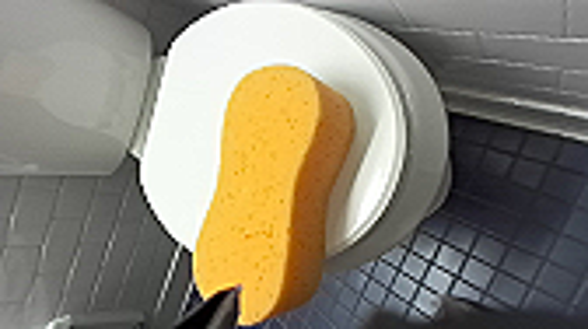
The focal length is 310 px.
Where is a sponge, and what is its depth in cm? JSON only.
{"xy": [288, 127], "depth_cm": 26.0}
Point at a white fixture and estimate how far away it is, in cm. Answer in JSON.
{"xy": [78, 68], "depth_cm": 49.3}
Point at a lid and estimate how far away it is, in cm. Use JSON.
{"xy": [253, 36], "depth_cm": 41.6}
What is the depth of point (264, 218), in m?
0.261
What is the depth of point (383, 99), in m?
0.278
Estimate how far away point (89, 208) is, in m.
0.819
